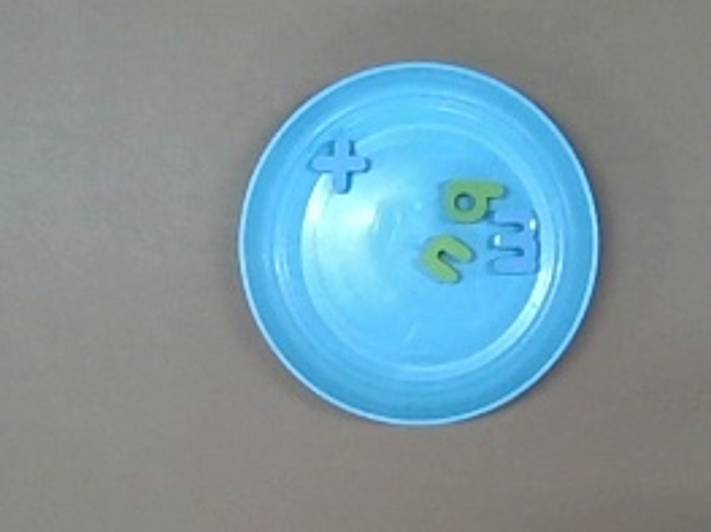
The actual distance between the blue plate at 420,225 and the blue cross at 336,160 is close to 6.0 centimetres.
Measured across, the blue plate at 420,225 comes to 19.7 centimetres.
